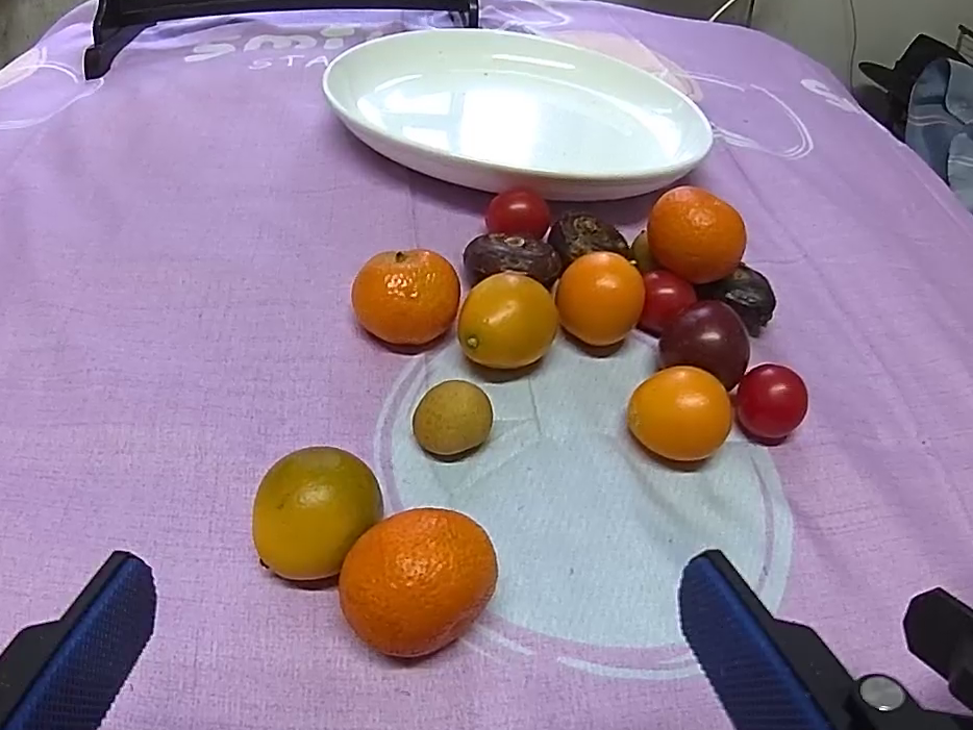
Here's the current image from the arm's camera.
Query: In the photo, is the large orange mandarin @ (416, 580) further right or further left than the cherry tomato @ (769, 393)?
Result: Left
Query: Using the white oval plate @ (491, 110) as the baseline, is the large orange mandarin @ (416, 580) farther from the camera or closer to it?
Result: Closer
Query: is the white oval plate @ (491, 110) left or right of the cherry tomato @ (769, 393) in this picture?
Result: Left
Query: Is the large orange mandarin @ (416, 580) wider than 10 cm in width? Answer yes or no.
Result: No
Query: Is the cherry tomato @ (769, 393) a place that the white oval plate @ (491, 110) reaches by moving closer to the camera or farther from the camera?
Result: Closer
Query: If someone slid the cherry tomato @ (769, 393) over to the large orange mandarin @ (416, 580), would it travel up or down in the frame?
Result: Down
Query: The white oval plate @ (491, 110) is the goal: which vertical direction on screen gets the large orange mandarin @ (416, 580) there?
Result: Up
